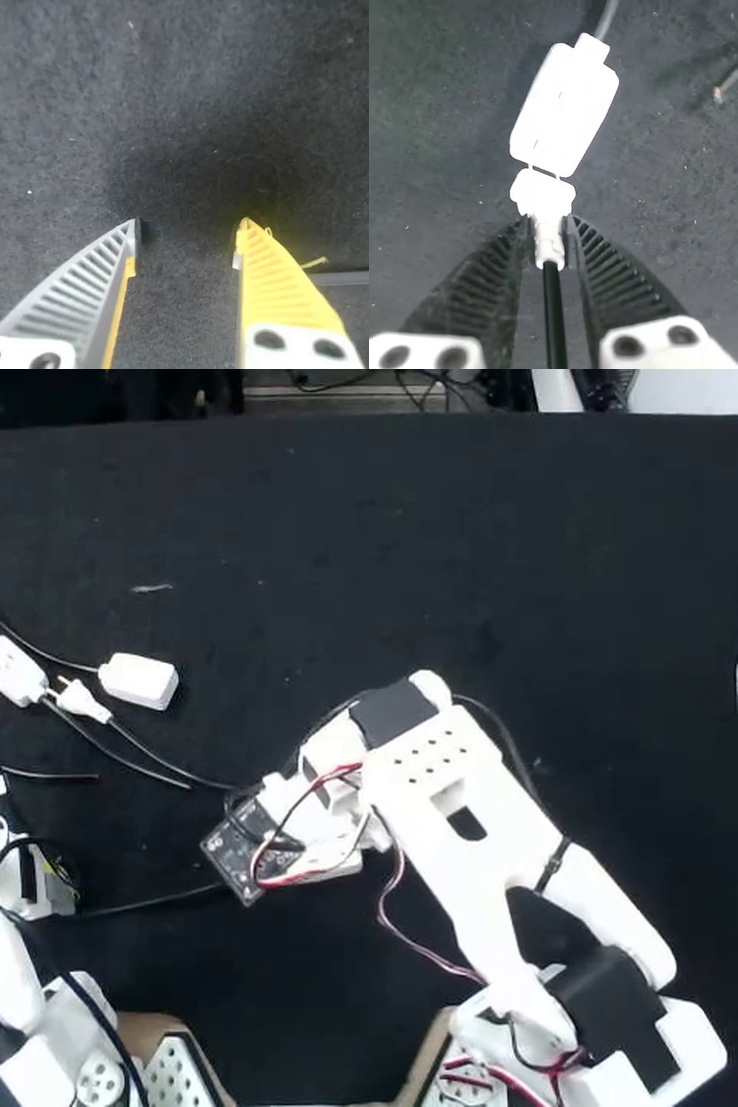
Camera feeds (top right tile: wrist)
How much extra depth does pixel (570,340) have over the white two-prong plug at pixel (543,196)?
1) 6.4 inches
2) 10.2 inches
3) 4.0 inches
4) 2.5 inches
3
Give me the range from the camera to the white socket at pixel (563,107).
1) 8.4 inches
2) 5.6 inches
2
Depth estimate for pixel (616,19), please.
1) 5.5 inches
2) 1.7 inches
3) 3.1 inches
1
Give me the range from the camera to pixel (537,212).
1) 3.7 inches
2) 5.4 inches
2
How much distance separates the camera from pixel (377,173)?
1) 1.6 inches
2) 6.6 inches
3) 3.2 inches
2
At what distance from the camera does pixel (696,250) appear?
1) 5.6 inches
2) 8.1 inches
2
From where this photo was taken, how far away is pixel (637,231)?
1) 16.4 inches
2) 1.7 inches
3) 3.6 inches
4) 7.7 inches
4
